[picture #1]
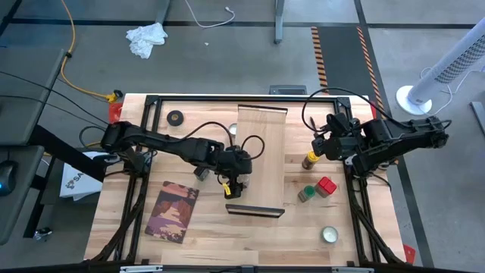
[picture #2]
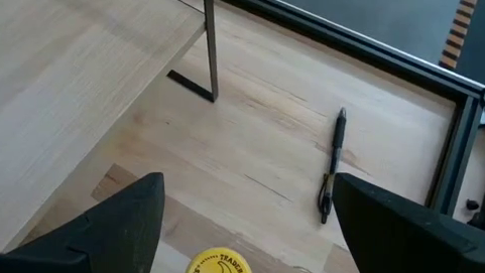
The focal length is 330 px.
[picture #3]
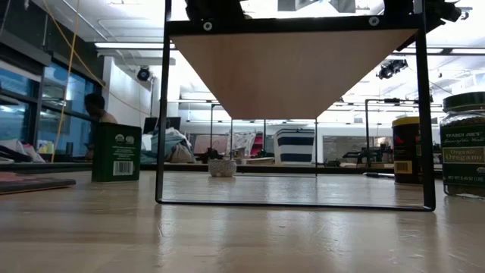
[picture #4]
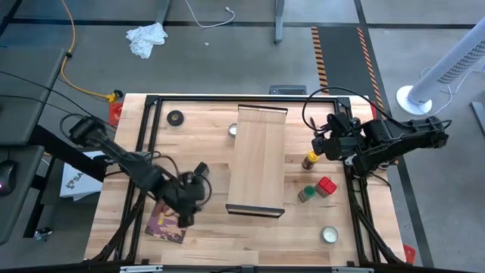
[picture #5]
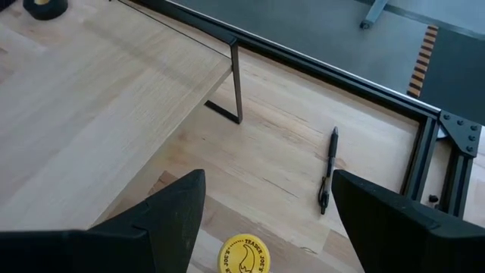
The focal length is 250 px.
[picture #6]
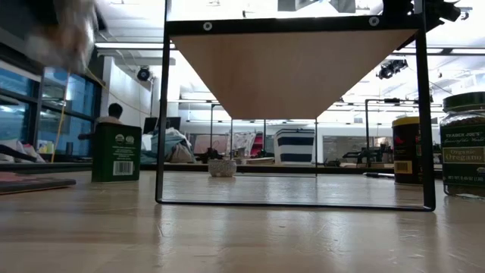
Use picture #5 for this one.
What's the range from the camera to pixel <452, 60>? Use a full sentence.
Seen from the camera, pixel <452, 60> lies at a depth of 144.9 centimetres.
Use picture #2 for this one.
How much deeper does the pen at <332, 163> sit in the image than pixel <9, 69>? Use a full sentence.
The offset in depth of the pen at <332, 163> relative to pixel <9, 69> is 13.8 centimetres.
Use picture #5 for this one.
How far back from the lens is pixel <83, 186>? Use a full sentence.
Pixel <83, 186> appears at a camera distance of 21.7 centimetres.
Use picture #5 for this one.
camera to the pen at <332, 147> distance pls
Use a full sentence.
Looking through the camera, the pen at <332, 147> is about 38.4 centimetres away.
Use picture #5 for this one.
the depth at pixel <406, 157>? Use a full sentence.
Seen from the camera, pixel <406, 157> lies at a depth of 38.3 centimetres.
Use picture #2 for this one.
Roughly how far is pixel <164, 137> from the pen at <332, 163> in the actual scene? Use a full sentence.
A straight line from pixel <164, 137> to the pen at <332, 163> would be 19.6 centimetres long.
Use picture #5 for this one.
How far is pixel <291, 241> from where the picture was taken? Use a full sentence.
From the look of it, pixel <291, 241> is 33.3 centimetres from the camera.
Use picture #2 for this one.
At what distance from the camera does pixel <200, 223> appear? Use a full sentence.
Seen from the camera, pixel <200, 223> lies at a depth of 34.8 centimetres.
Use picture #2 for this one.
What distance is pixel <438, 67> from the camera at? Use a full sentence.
Pixel <438, 67> appears at a camera distance of 42.4 centimetres.
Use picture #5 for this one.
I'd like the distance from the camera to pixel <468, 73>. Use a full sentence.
Looking through the camera, pixel <468, 73> is about 140.4 centimetres away.
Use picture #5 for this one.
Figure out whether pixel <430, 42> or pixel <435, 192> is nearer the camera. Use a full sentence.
Between pixel <430, 42> and pixel <435, 192>, the nearer to the camera turns out to be pixel <435, 192>.
